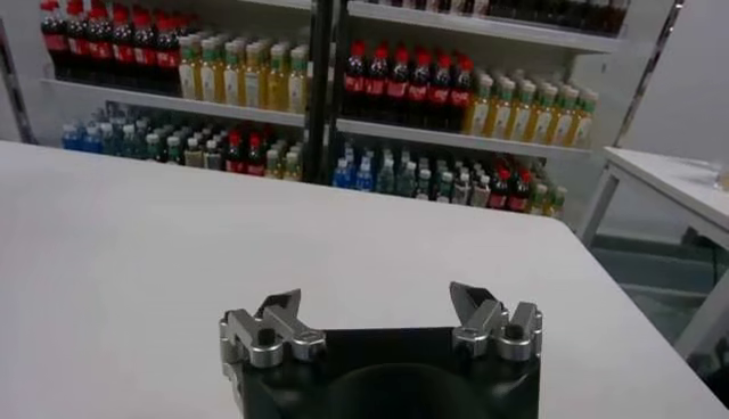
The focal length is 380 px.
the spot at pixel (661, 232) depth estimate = 81.6 in
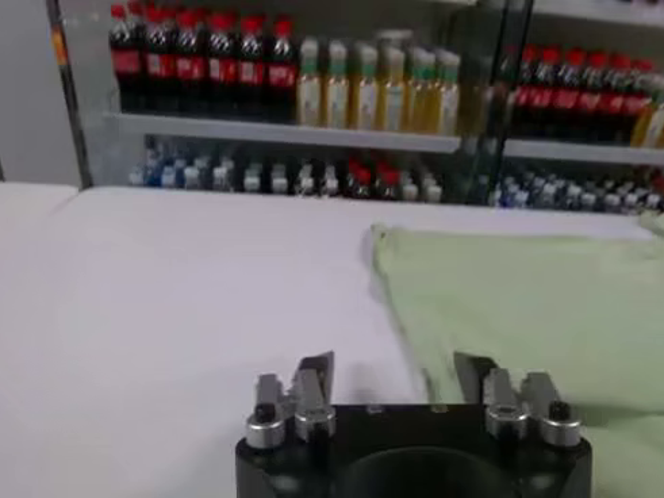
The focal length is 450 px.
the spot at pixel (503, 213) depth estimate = 19.7 in
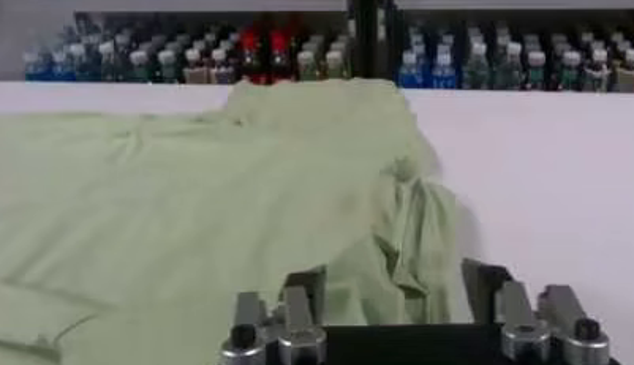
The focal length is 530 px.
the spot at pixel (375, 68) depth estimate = 47.4 in
